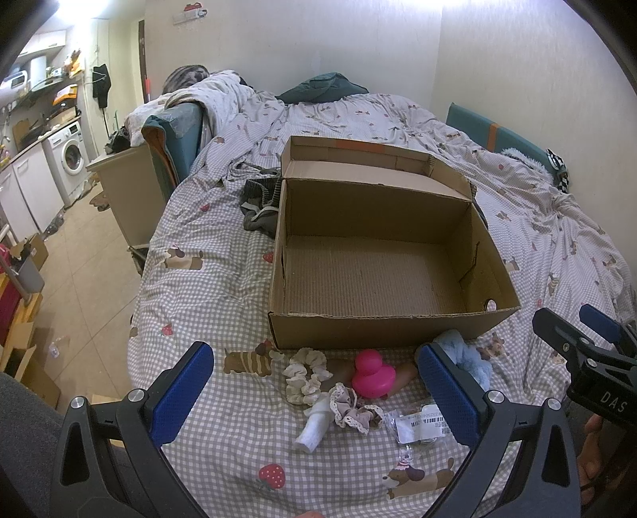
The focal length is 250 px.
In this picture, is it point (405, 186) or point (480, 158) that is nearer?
point (405, 186)

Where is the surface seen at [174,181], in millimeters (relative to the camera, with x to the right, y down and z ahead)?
(-329, -207, 475)

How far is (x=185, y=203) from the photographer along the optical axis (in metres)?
0.444

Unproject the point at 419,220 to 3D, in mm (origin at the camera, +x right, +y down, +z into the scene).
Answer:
(157, -77, 344)

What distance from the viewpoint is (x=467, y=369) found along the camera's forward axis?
214 mm

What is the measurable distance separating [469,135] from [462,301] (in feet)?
4.539

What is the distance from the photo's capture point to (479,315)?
0.209 meters

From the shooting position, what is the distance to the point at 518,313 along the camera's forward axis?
0.307 meters

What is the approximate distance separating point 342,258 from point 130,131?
75.9cm

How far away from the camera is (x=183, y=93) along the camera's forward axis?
50.1 cm

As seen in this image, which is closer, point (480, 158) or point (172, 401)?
point (172, 401)

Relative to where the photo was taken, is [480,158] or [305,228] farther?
[480,158]

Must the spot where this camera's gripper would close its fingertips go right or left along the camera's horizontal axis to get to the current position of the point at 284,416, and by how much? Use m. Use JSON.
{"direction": "left", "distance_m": 0.029}

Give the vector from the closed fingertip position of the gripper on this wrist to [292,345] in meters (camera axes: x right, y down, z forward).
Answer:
(-0.024, 0.045, 0.122)

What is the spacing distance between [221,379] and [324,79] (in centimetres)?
152.7

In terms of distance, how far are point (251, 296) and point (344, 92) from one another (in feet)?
4.798

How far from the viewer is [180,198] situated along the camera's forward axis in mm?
451

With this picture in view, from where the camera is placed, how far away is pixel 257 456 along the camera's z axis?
0.530 ft

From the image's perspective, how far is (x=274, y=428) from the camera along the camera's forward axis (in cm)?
18.5

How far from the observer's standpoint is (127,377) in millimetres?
629

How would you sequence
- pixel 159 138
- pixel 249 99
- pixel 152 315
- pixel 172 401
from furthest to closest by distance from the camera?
pixel 249 99, pixel 159 138, pixel 152 315, pixel 172 401

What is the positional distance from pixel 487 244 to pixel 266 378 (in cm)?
32.6

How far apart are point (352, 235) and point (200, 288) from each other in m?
0.241

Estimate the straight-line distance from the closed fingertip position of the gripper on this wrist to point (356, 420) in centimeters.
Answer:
9.5

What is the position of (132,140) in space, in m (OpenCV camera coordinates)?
(-0.540, -0.386, 0.495)

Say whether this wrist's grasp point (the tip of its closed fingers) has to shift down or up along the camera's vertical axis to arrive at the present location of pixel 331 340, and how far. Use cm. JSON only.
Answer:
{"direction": "down", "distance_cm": 3.5}

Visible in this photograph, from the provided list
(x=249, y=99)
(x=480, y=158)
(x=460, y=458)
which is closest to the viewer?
(x=460, y=458)
